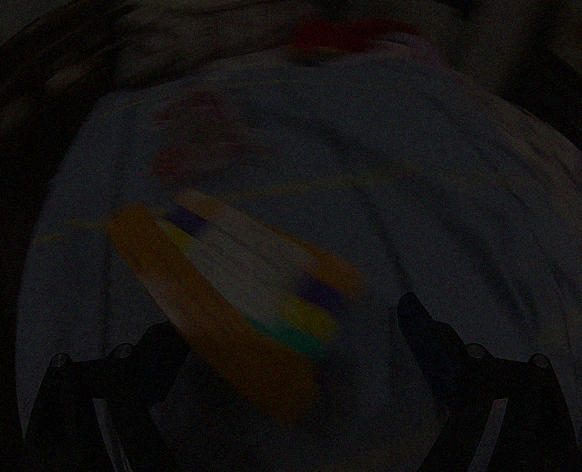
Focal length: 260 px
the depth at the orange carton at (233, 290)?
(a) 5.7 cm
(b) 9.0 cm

b

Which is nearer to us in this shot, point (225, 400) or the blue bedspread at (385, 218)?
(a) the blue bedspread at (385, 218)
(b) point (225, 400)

b

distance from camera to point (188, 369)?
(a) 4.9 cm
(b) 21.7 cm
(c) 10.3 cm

c

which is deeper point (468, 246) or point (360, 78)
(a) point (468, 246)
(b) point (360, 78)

b

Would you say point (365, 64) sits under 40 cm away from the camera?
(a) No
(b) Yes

b

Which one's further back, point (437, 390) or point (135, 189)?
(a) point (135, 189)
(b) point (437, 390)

a

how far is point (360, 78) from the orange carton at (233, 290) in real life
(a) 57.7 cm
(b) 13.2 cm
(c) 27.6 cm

c

